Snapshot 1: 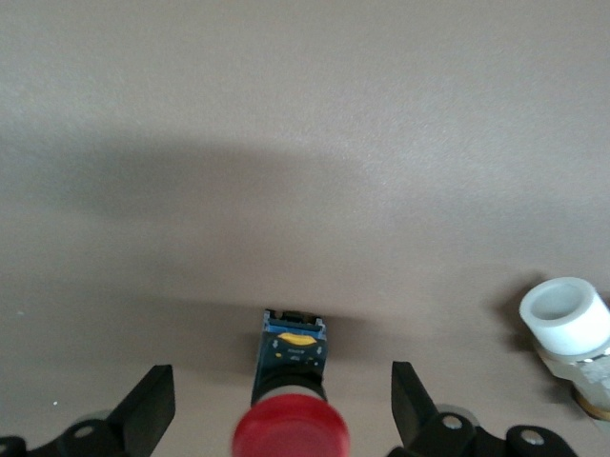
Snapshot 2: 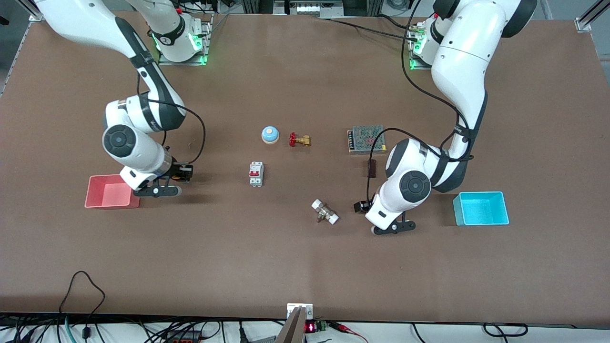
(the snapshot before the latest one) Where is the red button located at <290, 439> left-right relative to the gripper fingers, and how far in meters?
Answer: right: 0.005 m
